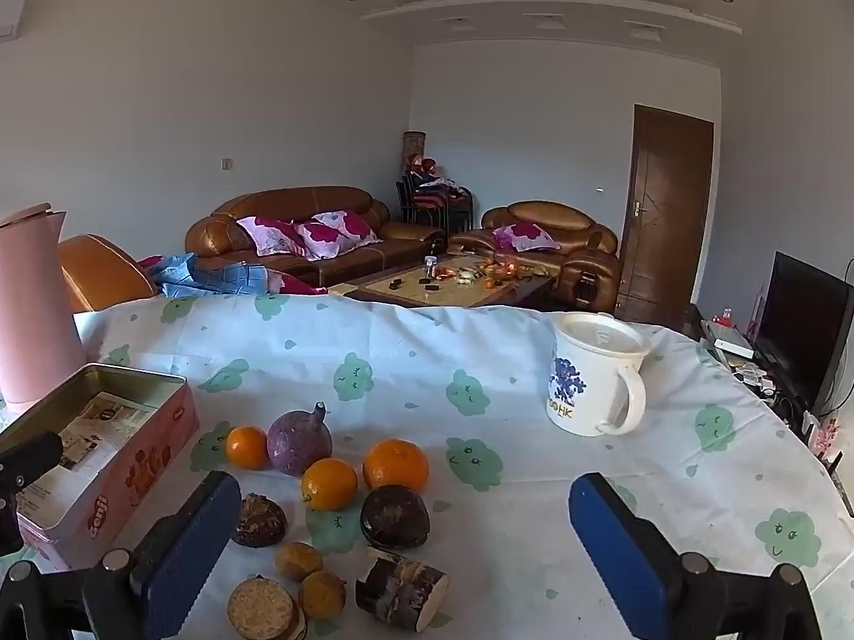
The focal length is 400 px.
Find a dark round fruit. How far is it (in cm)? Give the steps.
Location: (394, 517)
Edges: (360, 527), (426, 509)
Span in the image = sqrt((426 - 360)**2 + (527 - 509)**2) = 68 px
Real span ~ 4.3 cm
Depth = focal length * real span / span in the image = 400 * 4.3 / 68 = 25.3 cm
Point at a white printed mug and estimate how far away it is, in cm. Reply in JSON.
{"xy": [594, 381], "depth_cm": 32.2}
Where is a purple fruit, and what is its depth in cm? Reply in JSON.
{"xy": [300, 441], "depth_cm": 27.3}
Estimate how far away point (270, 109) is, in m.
2.643
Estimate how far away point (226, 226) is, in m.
2.369
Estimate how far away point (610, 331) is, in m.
0.357
